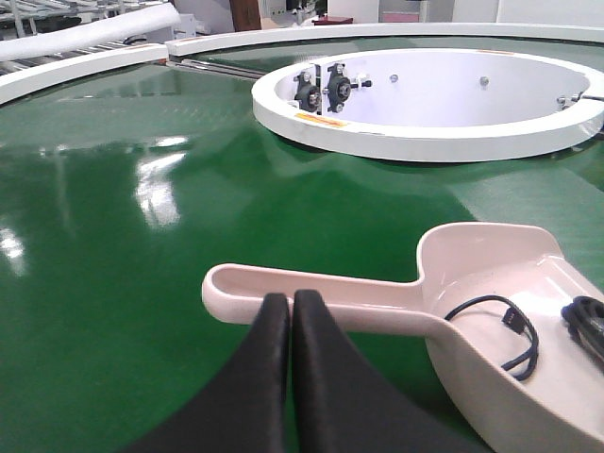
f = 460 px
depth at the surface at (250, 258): 414 mm
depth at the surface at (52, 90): 1019 mm
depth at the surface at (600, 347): 279 mm
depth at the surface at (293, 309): 102 mm
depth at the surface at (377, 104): 1105 mm
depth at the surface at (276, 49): 1426 mm
